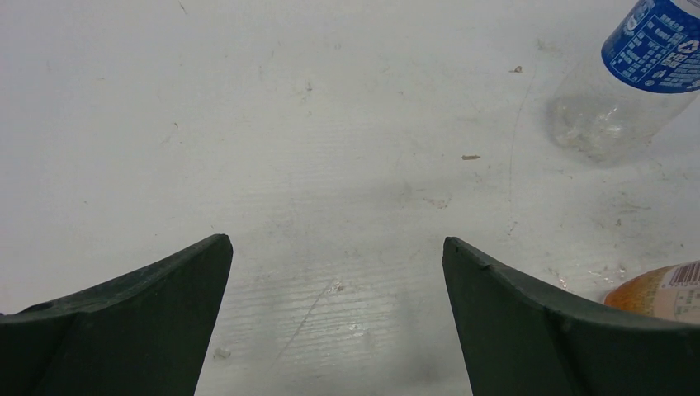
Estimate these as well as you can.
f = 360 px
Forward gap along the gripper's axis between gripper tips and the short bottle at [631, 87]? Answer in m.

0.086

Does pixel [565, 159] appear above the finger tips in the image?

yes

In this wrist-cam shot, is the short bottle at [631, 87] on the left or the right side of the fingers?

right

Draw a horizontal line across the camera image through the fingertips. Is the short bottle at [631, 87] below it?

no

